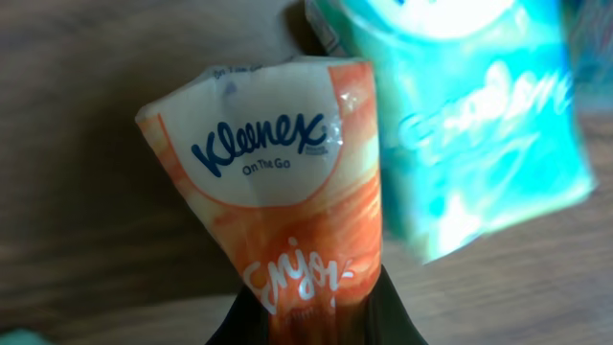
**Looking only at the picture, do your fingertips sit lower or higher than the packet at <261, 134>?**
In the picture, the fingertips appear lower than the packet at <261, 134>.

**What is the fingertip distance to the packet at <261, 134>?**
Estimated at 5.6 cm.

